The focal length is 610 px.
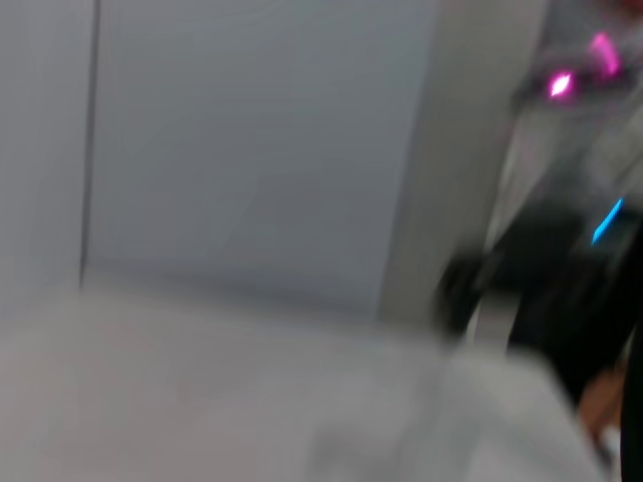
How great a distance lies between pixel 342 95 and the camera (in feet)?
2.43

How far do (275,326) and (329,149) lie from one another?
23.5 cm

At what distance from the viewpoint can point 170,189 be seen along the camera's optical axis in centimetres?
76.0

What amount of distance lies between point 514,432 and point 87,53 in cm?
62.4

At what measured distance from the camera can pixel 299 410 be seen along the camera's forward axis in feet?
1.95

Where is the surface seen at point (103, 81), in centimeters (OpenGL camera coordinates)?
(-25.0, 19.3, -73.2)

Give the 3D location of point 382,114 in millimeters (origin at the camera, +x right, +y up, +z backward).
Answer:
(82, 158, -749)

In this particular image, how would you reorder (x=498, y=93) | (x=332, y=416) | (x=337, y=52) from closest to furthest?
(x=332, y=416) → (x=337, y=52) → (x=498, y=93)

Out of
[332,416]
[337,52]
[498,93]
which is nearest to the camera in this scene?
[332,416]

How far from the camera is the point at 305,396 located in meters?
0.62

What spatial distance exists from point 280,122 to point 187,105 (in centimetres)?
11.3

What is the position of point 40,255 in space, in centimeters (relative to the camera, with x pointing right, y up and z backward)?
(-29.8, -1.2, -67.0)

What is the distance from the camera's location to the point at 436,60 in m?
1.59

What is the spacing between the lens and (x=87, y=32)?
2.318 feet

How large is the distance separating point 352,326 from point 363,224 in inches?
5.38

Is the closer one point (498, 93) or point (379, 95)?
point (379, 95)

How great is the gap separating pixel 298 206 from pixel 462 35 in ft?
3.36

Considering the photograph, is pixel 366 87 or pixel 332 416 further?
pixel 366 87

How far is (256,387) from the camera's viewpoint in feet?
2.05

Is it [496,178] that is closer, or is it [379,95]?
[379,95]

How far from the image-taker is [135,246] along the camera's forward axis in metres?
0.77

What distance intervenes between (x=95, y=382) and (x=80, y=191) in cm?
26.0

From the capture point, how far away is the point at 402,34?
2.388ft
